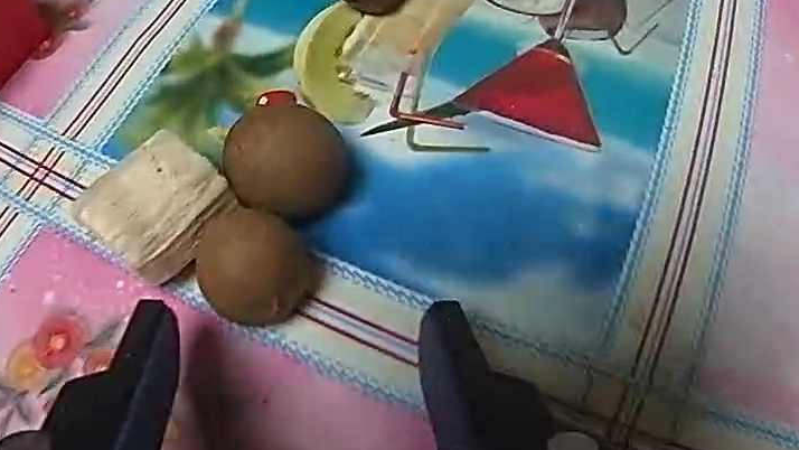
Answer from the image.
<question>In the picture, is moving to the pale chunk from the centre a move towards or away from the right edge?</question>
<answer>away from</answer>
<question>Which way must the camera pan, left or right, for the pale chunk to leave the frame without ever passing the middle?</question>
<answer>right</answer>
